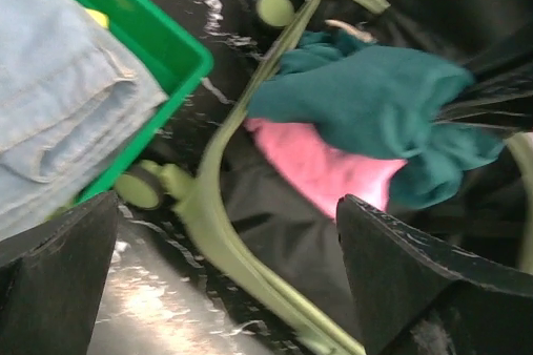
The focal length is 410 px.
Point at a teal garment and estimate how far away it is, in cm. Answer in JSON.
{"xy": [372, 99], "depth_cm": 26.4}
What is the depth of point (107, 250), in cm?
13.7
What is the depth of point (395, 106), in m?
0.264
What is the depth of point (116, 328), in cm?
38.1
